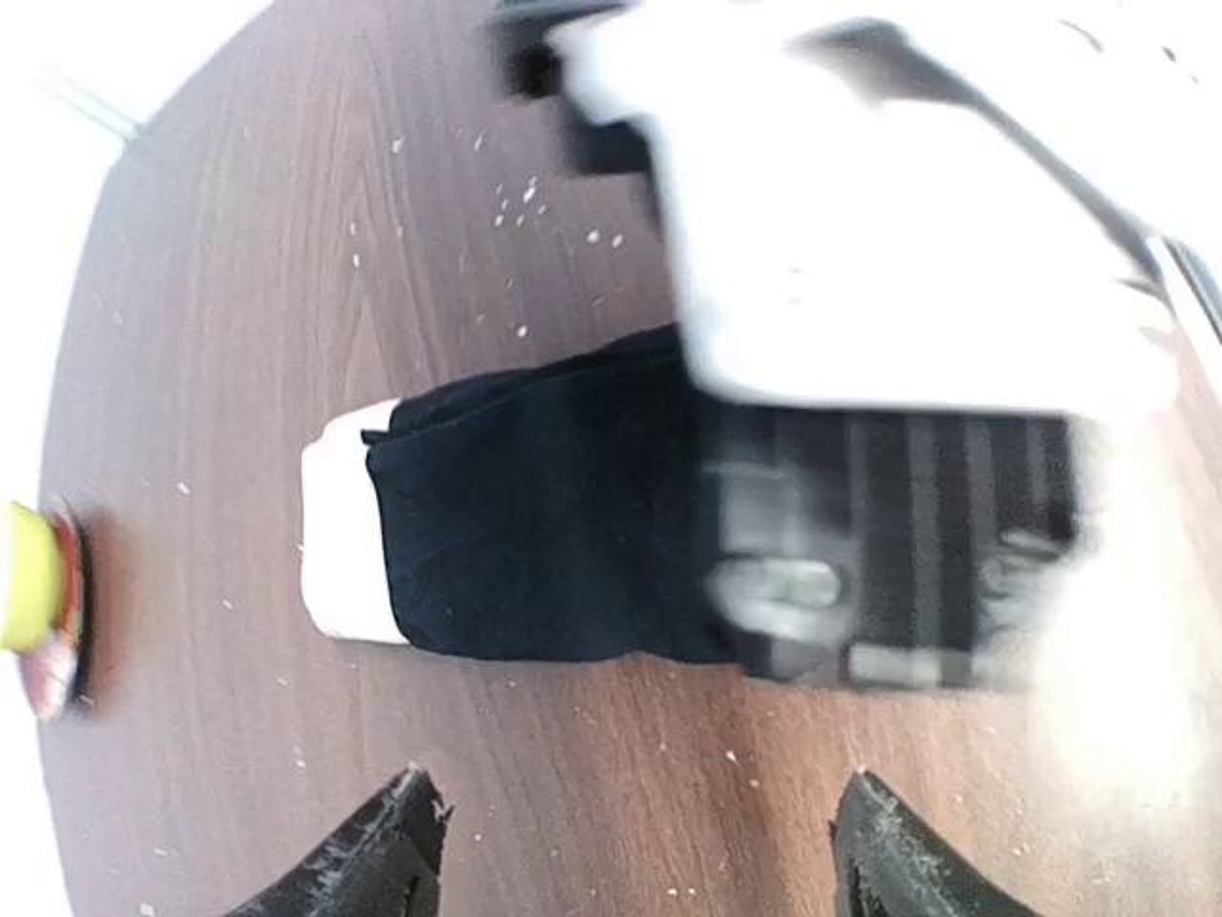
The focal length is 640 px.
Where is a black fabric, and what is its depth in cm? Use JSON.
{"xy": [537, 488], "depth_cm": 18.2}
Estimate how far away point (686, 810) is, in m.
0.161
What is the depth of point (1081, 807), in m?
0.123
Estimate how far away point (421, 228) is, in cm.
25.0
